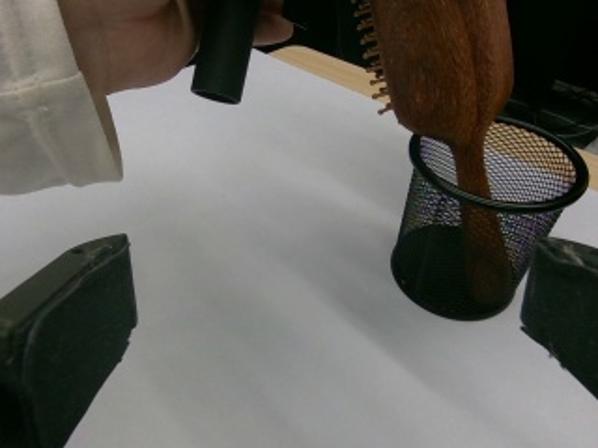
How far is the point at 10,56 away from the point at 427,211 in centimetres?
20.2

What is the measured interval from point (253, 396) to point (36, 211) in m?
0.248

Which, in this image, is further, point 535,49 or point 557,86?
point 557,86

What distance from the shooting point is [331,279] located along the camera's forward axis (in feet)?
0.928

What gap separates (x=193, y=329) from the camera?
0.254 m

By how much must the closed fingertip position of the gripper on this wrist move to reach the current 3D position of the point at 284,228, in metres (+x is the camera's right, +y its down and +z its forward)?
(-0.018, -0.003, 0.207)

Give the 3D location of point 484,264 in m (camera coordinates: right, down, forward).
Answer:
(0.102, 0.022, 0.224)

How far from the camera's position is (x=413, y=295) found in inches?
10.49

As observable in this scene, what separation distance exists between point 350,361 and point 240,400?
0.067 metres

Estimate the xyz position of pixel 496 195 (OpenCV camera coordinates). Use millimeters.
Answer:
(128, -19, 266)

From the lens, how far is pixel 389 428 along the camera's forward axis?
0.694ft

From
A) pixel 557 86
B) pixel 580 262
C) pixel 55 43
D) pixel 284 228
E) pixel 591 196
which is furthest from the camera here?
pixel 557 86

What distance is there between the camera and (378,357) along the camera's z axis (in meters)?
0.241

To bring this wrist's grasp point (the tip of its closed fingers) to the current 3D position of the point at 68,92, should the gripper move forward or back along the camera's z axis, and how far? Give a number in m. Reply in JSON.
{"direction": "forward", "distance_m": 0.043}

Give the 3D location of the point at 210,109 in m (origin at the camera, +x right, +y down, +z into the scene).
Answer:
(-0.100, -0.130, 0.458)

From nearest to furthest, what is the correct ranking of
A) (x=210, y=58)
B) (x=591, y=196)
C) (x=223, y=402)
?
(x=210, y=58) → (x=223, y=402) → (x=591, y=196)

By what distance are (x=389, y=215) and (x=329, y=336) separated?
123 millimetres

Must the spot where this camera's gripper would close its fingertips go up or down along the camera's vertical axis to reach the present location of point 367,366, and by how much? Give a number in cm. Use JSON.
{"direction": "down", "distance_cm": 7.7}

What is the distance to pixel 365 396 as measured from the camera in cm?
22.4

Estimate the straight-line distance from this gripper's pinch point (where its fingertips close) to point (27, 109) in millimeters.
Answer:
129

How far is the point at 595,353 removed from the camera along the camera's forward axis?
7.4cm

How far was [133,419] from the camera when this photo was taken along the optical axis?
0.215 metres

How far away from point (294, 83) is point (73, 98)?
0.377 meters

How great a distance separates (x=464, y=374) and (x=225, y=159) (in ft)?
0.883

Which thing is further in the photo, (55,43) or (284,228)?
(284,228)

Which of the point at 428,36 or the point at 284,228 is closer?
the point at 428,36

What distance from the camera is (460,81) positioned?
0.660 ft
